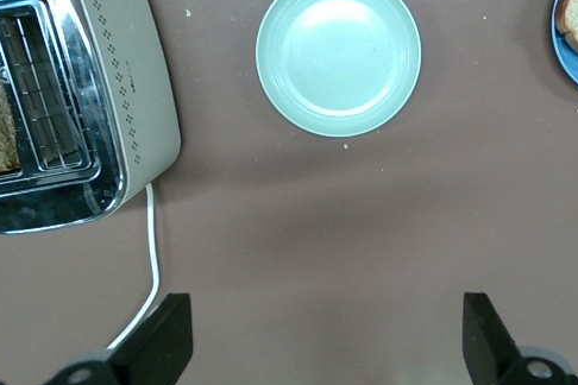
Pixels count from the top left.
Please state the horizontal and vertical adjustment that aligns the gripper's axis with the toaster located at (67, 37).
9.2 inches left / 4.7 inches up
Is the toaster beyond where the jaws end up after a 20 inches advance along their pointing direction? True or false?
False
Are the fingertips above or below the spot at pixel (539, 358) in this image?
Above
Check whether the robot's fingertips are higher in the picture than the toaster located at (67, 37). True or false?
False
